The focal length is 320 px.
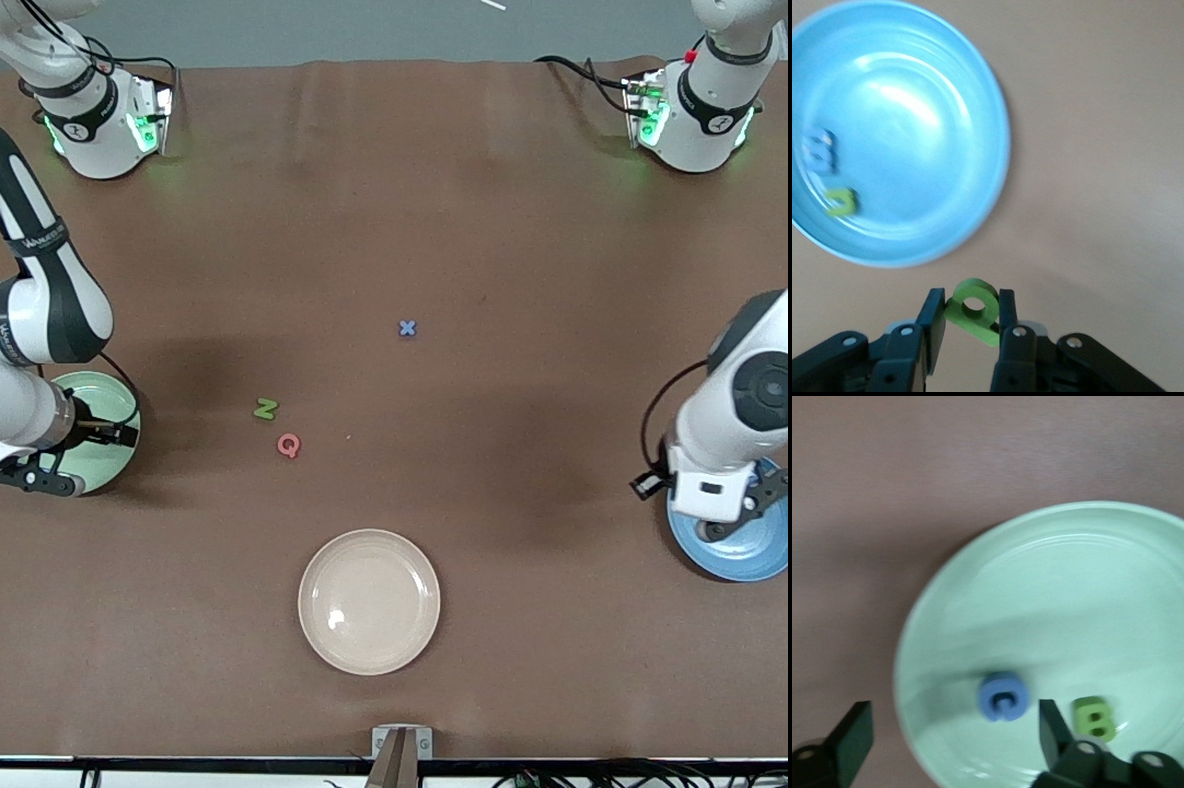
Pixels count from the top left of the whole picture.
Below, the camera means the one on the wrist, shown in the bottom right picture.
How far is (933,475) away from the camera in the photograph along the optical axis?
6.52 inches

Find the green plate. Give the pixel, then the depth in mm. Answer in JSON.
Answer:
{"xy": [1121, 584], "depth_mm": 181}

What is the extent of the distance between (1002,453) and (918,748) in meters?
0.168

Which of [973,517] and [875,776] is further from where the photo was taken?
[875,776]

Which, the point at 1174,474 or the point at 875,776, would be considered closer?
the point at 1174,474

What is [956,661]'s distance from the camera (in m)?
0.188

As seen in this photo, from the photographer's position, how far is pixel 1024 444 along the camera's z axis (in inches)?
6.43

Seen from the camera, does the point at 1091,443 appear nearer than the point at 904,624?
Yes

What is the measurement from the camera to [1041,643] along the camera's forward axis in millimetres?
190

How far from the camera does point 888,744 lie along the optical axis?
209 millimetres

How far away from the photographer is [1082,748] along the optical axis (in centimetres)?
10.7

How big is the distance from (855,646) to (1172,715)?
0.202 meters

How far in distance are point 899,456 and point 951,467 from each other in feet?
0.090

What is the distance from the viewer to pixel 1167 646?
19.2 cm

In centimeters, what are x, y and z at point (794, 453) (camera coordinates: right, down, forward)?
(-10.1, -7.2, 16.0)

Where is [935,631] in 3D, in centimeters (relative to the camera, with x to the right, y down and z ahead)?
(-2.9, 2.2, 17.5)

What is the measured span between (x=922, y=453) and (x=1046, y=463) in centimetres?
6.4

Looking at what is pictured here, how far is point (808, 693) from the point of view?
0.646ft
